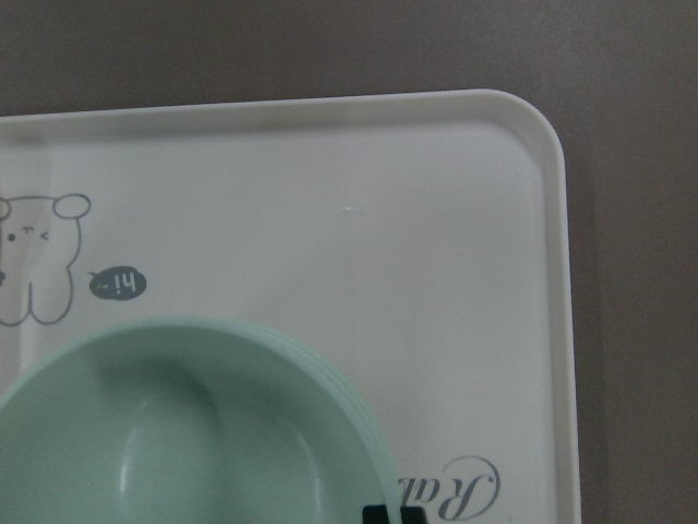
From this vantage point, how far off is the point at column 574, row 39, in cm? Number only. 22.5
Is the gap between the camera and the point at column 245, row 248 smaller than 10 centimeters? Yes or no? no
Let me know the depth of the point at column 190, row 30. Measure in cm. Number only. 24.3
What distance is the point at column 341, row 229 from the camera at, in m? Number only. 0.229
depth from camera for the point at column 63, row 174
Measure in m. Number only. 0.244
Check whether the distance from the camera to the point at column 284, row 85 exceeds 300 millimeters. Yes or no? no
